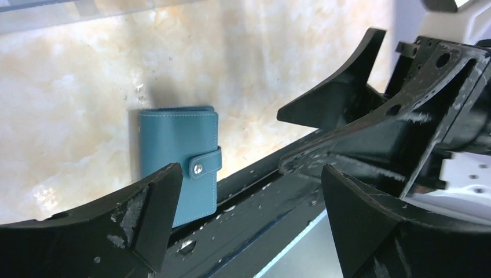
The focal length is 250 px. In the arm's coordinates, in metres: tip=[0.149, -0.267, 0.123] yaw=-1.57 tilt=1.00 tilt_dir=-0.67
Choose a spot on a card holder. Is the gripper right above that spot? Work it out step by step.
Card holder: at (178, 130)
Spot straight below the gripper: (173, 149)
Offset right in the image ≈ 0.005 m
Offset up in the image ≈ 0.017 m
Image right, in the arm's axes = (cos(yaw), sin(yaw)) = (cos(-1.57), sin(-1.57)) = (0.001, -1.000)
Image up, in the arm's axes = (-sin(yaw), cos(yaw)) = (1.000, 0.001)
Move = offset right × image right + offset up × image up = 0.005 × (0.001, -1.000) + 0.017 × (1.000, 0.001) = (0.017, -0.005) m
Goal = tip + move = (0.149, -0.267) + (0.017, -0.005) = (0.166, -0.272) m
Distance to move = √(0.017² + (-0.005)²) = 0.018 m
Lined up (within 0.02 m)? 0.018 < 0.02, so yes
